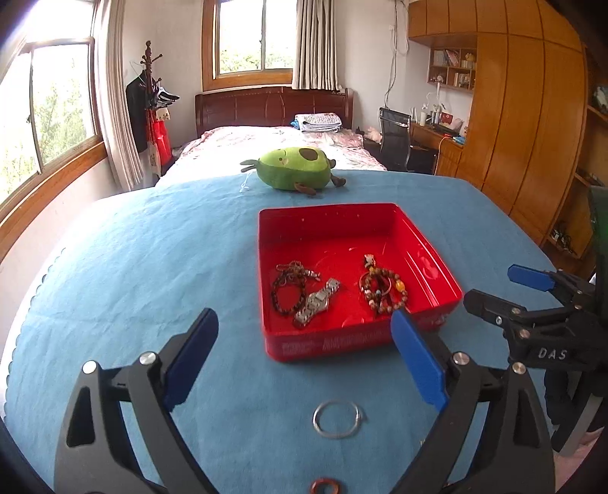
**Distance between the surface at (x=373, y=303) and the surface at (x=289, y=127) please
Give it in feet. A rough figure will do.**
8 feet

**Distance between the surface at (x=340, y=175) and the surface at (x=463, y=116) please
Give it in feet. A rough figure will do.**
9 feet

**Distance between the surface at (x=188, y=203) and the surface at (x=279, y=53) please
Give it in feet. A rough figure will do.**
9 feet

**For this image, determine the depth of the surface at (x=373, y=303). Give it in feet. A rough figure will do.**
1 foot

